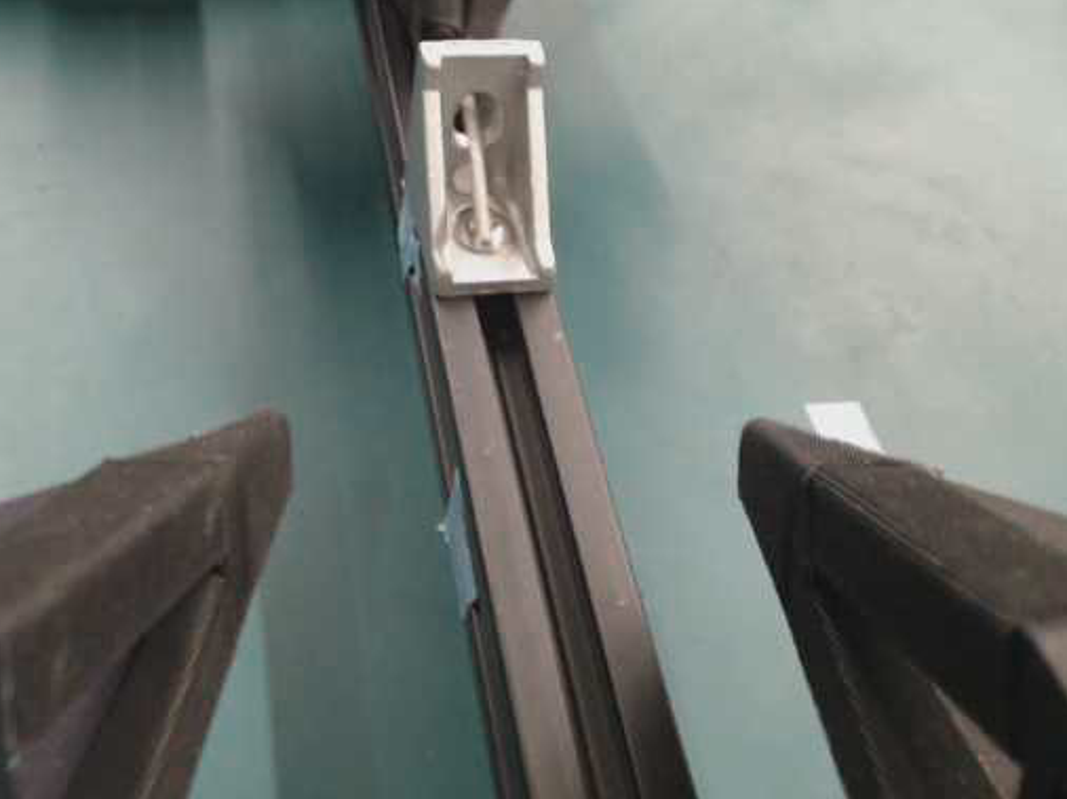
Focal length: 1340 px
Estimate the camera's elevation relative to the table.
~17.8 centimeters
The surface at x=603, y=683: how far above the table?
~3.5 centimeters
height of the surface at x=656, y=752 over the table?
~3.8 centimeters
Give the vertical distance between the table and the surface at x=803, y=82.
~0.0 centimeters
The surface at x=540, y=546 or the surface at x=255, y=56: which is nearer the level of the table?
the surface at x=255, y=56
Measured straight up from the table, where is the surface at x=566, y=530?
~3.4 centimeters
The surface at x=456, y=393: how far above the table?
~3.6 centimeters
